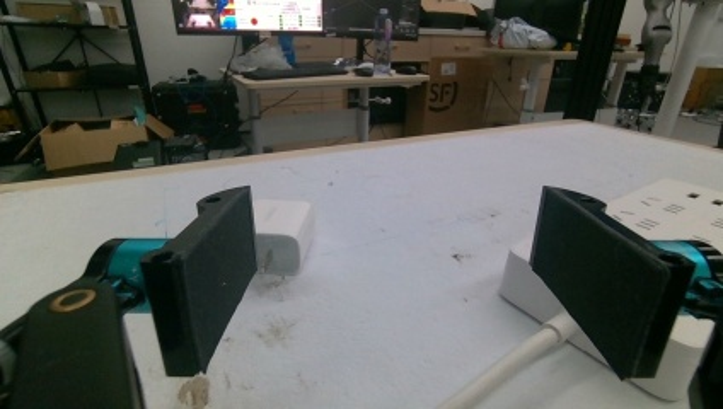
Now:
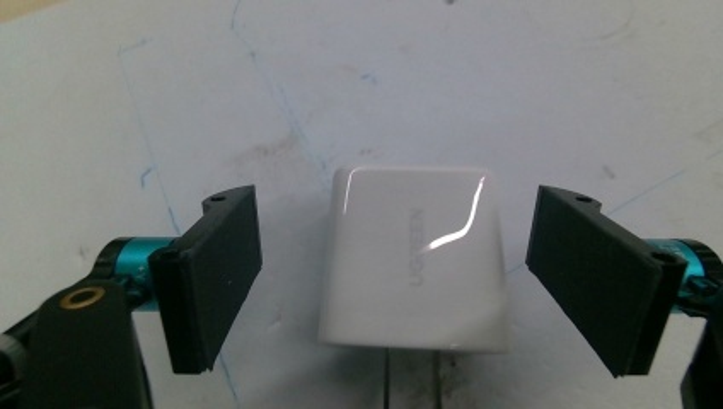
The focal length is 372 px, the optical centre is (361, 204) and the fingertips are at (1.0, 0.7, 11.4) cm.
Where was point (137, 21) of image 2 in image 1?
[178, 181]
